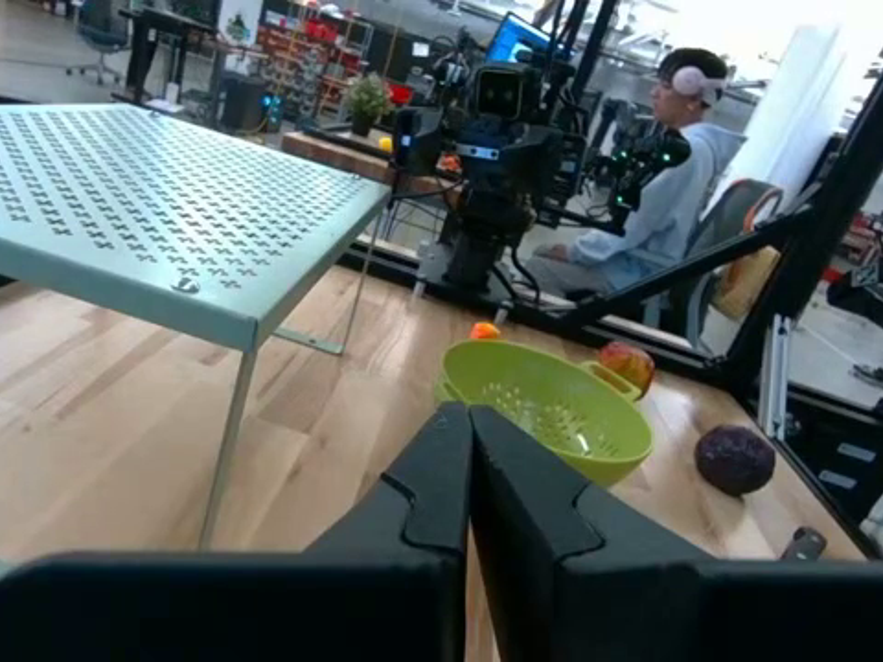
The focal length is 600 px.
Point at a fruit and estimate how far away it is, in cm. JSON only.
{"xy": [619, 355], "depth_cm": 62.2}
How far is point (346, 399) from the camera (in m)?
0.46
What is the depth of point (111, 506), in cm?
30.3
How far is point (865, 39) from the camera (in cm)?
289.2
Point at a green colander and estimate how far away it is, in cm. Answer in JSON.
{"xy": [558, 401], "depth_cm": 45.9}
